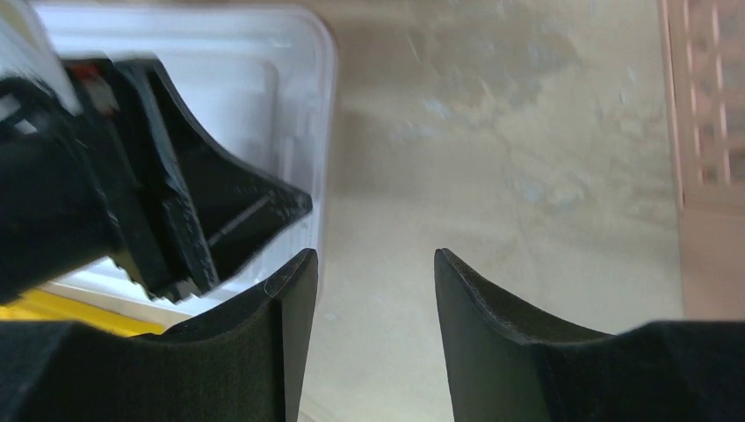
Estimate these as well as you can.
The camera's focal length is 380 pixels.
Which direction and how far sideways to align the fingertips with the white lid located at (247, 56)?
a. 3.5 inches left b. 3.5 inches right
a.
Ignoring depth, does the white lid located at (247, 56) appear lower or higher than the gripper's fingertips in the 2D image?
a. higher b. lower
a.
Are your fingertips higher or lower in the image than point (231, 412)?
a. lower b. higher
b.
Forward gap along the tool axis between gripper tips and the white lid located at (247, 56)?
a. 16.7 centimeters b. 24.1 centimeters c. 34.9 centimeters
a.
